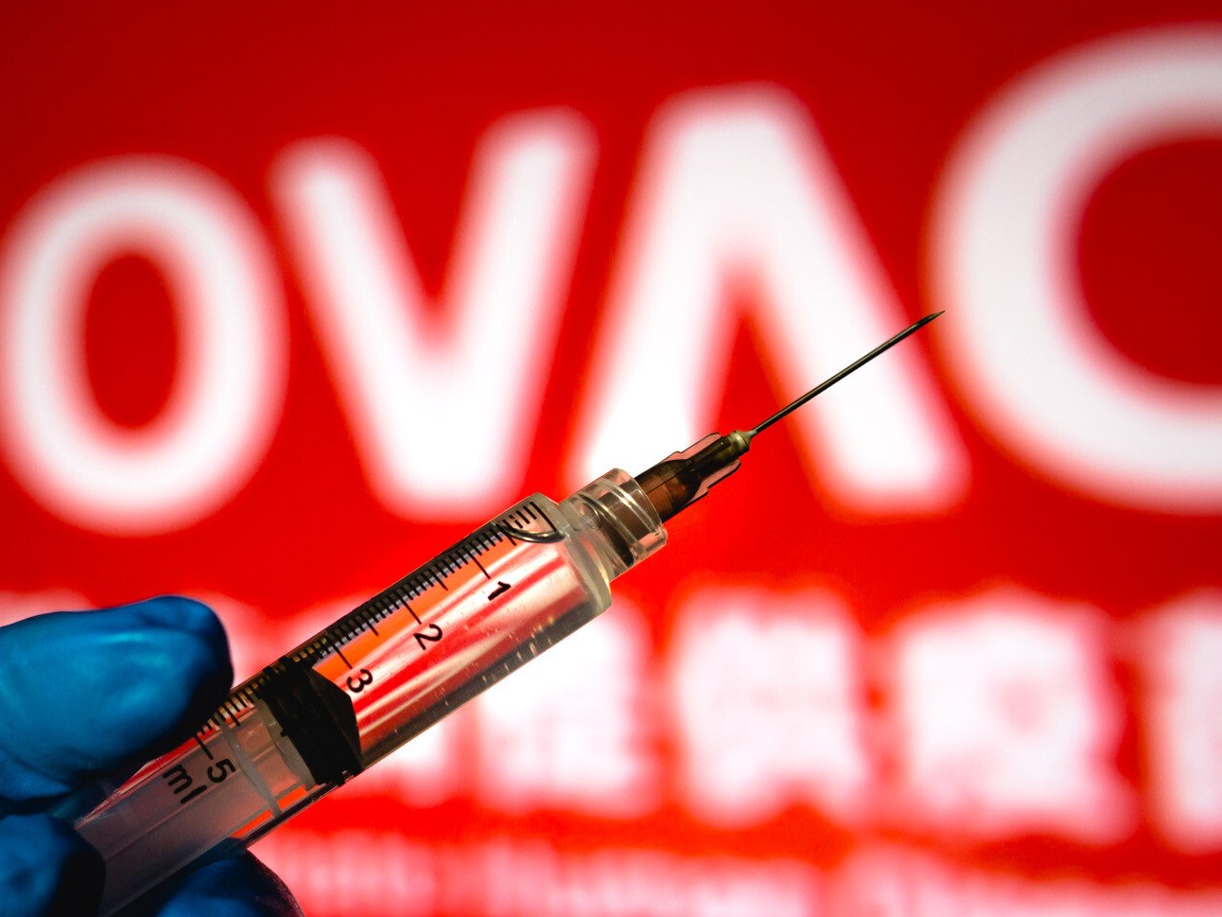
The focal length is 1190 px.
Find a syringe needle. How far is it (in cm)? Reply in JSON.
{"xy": [730, 446], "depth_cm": 12.8}
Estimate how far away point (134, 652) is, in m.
0.125
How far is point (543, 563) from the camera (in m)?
0.132
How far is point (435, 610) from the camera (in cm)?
13.5
